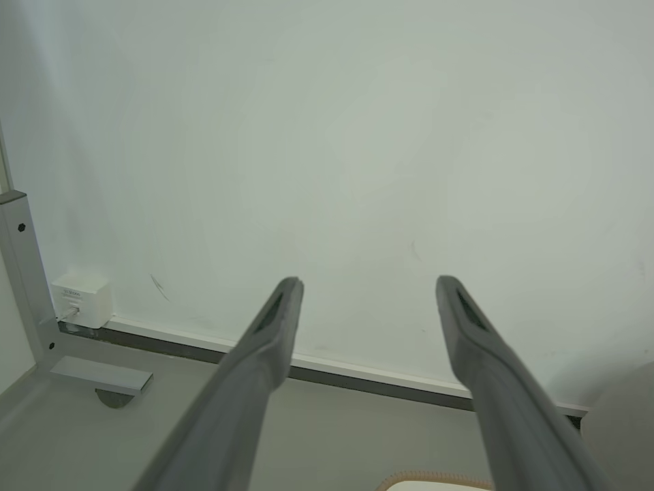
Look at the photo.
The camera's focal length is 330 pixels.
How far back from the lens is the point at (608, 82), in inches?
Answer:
17.4
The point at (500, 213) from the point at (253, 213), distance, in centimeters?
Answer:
43.0
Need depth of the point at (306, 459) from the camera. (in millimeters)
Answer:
584
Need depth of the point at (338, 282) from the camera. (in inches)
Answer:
25.1
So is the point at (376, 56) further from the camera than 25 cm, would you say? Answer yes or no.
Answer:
yes
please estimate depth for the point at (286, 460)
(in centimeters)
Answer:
57.8
